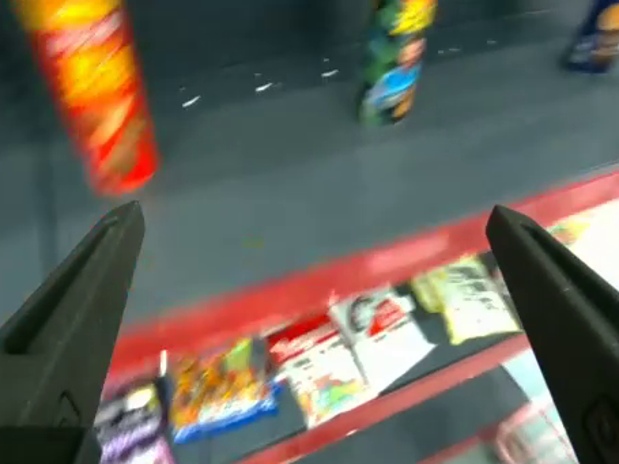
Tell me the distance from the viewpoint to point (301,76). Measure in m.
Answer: 0.579
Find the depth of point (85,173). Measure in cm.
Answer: 45.4
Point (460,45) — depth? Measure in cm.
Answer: 66.6
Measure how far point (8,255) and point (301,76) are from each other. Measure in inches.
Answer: 15.5
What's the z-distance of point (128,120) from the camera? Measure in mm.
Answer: 396
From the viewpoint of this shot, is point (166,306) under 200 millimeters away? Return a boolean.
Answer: False
